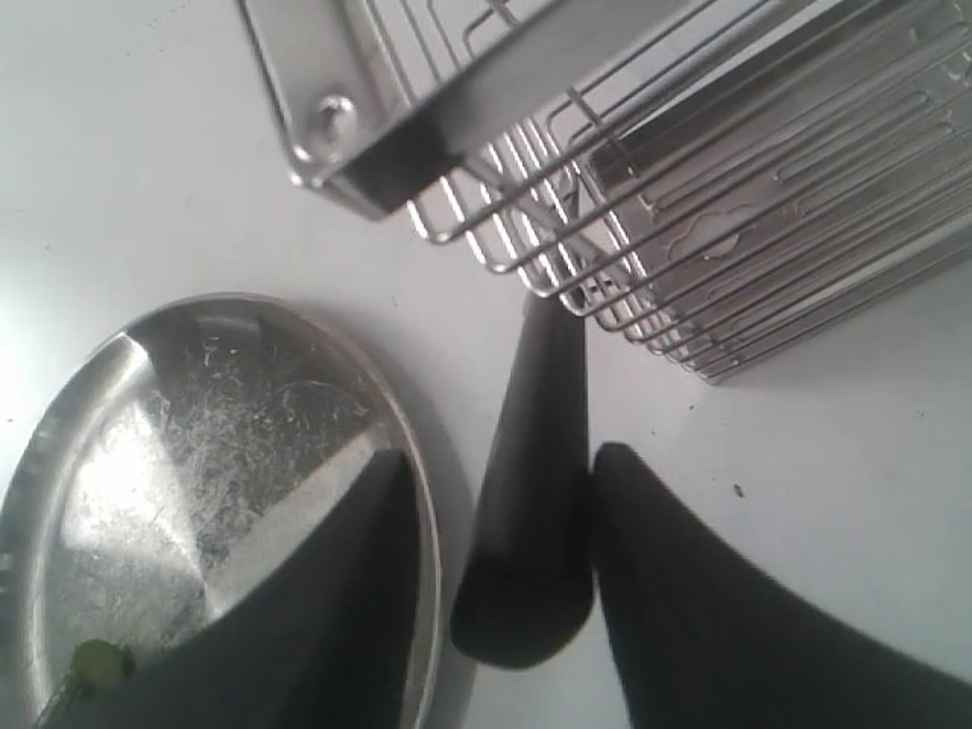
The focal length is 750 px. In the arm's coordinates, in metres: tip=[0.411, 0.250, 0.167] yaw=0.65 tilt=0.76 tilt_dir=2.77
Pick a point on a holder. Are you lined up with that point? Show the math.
Holder: at (517, 84)
Spot straight below the gripper: (679, 544)
Offset right in the picture ~ 0.023 m (measured parallel to the ground, though from here the point appears left of the landing spot)
Offset up in the picture ~ 0.052 m
Picture right, in the arm's axes = (cos(yaw), sin(yaw)) = (cos(0.65), sin(0.65)) = (0.796, 0.605)
Picture up, in the arm's axes = (-sin(yaw), cos(yaw)) = (-0.605, 0.796)
Move = offset right * picture right + offset up * picture up = 0.023 * (0.796, 0.605) + 0.052 * (-0.605, 0.796) = (-0.013, 0.055) m
Goal = tip + move = (0.411, 0.250) + (-0.013, 0.055) = (0.398, 0.305) m
Distance to move = sqrt((-0.013)**2 + 0.055**2) = 0.057 m
Lined up (within 0.02 m)? 0.057 >= 0.02, so no
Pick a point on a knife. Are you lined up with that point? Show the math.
Knife: at (530, 503)
Spot straight below the gripper: (679, 544)
Offset right in the picture ~ 0.012 m (measured parallel to the ground, though from here the point appears left of the landing spot)
Offset up in the picture ~ 0.005 m
Picture right, in the arm's axes = (cos(yaw), sin(yaw)) = (cos(0.65), sin(0.65)) = (0.796, 0.605)
Picture up, in the arm's axes = (-sin(yaw), cos(yaw)) = (-0.605, 0.796)
Move = offset right * picture right + offset up * picture up = 0.012 * (0.796, 0.605) + 0.005 * (-0.605, 0.796) = (0.007, 0.011) m
Goal = tip + move = (0.411, 0.250) + (0.007, 0.011) = (0.418, 0.261) m
Distance to move = sqrt(0.007**2 + 0.011**2) = 0.013 m
Lined up (within 0.02 m)? 0.013 < 0.02, so yes
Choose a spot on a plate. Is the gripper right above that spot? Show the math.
Plate: at (107, 486)
Spot straight below the gripper: (679, 544)
Offset right in the picture ~ -0.283 m
Offset up in the picture ~ 0.024 m
Picture right, in the arm's axes = (cos(yaw), sin(yaw)) = (cos(0.65), sin(0.65)) = (0.796, 0.605)
Picture up, in the arm's axes = (-sin(yaw), cos(yaw)) = (-0.605, 0.796)
Move = offset right * picture right + offset up * picture up = -0.283 * (0.796, 0.605) + 0.024 * (-0.605, 0.796) = (-0.240, -0.152) m
Goal = tip + move = (0.411, 0.250) + (-0.240, -0.152) = (0.171, 0.098) m
Distance to move = sqrt((-0.240)**2 + (-0.152)**2) = 0.284 m
Lined up (within 0.02 m)? 0.284 >= 0.02, so no
